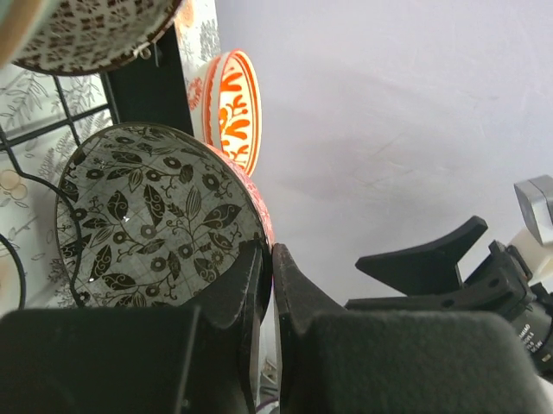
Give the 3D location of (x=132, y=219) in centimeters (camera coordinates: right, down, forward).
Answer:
(-7.7, 0.5, 18.9)

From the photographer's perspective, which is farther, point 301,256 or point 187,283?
point 301,256

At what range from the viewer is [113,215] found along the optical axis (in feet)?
0.613

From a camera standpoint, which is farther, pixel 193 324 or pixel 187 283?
pixel 187 283

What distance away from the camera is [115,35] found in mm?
112

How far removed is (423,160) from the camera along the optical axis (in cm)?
43.8

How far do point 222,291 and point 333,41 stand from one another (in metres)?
0.385

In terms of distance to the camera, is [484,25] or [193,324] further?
[484,25]

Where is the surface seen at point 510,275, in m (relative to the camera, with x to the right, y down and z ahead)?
(0.163, 0.044, 0.227)

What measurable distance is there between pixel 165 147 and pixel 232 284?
0.099 m

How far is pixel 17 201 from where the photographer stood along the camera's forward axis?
16.6cm

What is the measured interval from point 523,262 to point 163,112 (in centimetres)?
26.9

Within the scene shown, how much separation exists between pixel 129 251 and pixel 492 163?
0.431 metres

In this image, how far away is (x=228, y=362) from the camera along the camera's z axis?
6.2cm

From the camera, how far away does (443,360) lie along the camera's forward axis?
31 mm

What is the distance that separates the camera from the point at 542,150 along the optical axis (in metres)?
0.397

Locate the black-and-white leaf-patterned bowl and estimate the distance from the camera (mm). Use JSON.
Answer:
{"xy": [146, 215], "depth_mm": 190}

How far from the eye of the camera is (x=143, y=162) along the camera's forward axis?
17.7 centimetres
